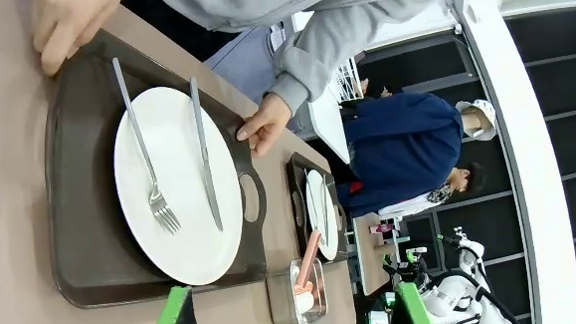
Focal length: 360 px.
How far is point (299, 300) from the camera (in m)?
0.664
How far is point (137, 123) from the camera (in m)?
0.375
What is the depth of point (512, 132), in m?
4.026
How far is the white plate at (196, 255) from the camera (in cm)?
44.5
